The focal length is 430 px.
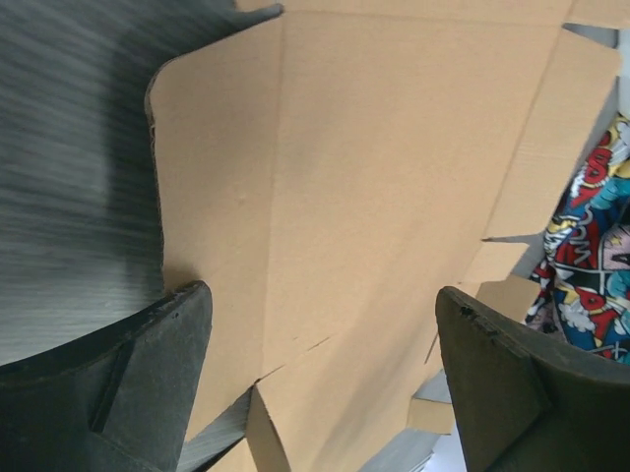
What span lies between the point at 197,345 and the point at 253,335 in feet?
0.264

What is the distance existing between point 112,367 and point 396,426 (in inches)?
21.10

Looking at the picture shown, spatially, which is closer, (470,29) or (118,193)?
(118,193)

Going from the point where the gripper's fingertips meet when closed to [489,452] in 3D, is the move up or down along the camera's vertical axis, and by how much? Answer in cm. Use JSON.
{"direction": "down", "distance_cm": 3.2}

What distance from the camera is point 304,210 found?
194 millimetres

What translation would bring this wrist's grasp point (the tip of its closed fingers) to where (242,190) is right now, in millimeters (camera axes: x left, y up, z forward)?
(29, 36, 10)

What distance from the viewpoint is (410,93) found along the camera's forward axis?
20.5 cm

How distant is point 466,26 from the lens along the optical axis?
0.209m

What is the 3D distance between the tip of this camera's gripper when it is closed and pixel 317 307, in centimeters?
9.9

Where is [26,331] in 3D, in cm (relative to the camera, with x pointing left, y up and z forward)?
(8.8, -2.9, 13.1)

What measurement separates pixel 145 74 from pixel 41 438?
93mm

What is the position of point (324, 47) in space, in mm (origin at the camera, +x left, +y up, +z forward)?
(-4, 69, 155)

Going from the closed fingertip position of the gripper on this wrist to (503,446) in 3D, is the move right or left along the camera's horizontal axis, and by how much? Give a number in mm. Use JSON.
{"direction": "right", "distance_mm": 38}

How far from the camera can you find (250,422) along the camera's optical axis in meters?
0.257

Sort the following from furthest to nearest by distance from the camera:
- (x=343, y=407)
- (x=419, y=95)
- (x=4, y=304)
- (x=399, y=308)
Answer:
(x=343, y=407), (x=399, y=308), (x=419, y=95), (x=4, y=304)

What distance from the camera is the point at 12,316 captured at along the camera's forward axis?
0.413 feet

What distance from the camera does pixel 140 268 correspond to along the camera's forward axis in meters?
0.149

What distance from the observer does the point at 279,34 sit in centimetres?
13.9

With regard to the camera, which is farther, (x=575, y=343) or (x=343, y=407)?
(x=575, y=343)

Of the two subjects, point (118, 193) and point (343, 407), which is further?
point (343, 407)

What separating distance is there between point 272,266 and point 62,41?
0.119 metres

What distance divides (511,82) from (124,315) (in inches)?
10.31

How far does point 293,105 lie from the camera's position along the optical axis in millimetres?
159

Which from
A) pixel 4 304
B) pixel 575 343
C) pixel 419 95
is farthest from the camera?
pixel 575 343

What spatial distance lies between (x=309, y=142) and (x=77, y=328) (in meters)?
0.108

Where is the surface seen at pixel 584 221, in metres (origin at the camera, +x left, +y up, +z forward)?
(-0.433, 0.023, 0.665)

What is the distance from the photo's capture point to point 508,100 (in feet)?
0.923
